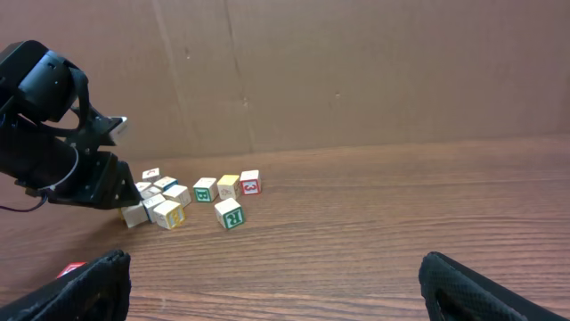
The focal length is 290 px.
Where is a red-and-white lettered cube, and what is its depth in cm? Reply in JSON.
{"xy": [250, 178], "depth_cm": 48.3}
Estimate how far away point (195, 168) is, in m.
0.622
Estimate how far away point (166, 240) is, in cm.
41.1
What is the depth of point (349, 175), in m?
0.509
